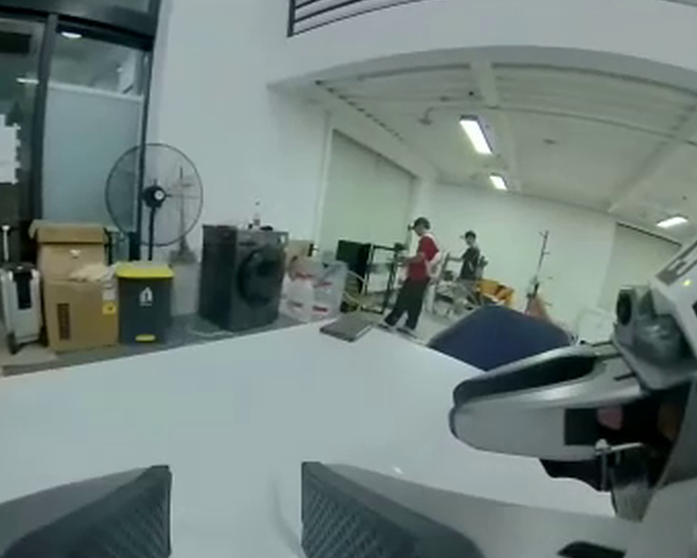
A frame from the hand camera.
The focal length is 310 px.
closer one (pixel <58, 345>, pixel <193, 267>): Pixel <58, 345>.
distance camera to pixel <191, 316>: 2.43 meters.
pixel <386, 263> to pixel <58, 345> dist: 4.54 meters.
